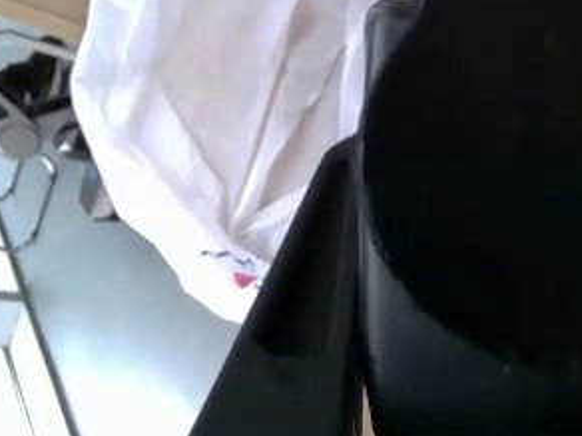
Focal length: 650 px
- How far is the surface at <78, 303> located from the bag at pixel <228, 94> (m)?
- 2.19 metres
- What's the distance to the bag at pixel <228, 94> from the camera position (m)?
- 0.39 metres
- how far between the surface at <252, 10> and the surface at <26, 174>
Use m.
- 2.99 metres
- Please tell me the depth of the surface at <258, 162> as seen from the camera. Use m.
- 0.37 metres
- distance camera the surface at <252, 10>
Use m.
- 0.38 metres
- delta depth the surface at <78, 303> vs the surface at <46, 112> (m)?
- 0.50 metres
